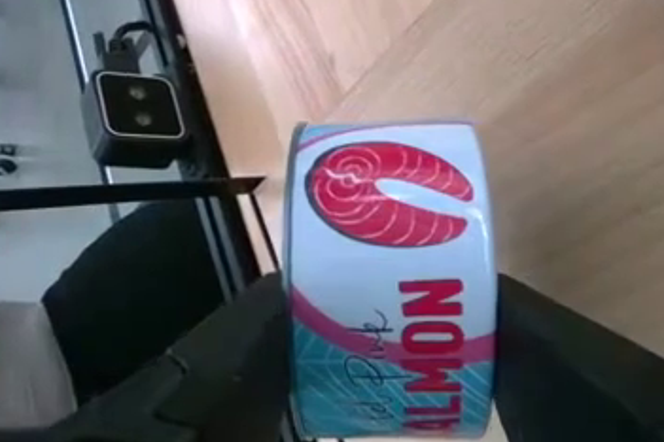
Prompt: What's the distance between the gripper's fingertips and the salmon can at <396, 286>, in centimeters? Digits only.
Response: 1.6

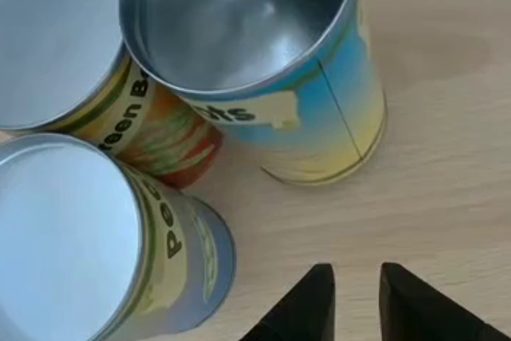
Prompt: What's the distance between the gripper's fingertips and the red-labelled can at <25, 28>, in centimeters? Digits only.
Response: 13.5

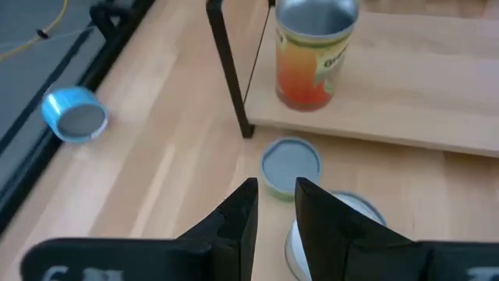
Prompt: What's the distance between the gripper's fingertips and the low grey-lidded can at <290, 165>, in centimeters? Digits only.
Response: 16.8

